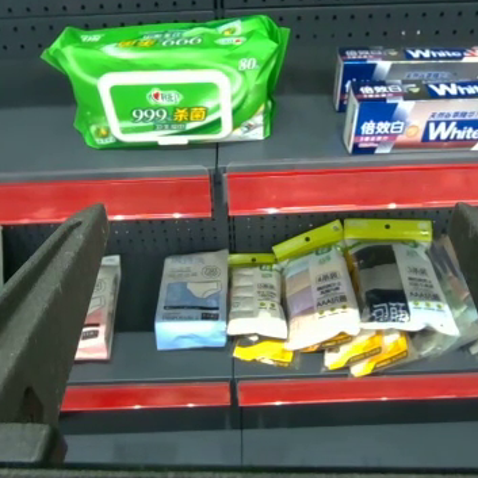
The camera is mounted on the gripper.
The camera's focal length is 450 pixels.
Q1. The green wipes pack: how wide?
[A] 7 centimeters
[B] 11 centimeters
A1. B

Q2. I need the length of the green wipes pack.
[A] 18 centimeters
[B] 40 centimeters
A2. A

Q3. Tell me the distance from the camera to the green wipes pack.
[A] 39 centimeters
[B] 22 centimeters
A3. A

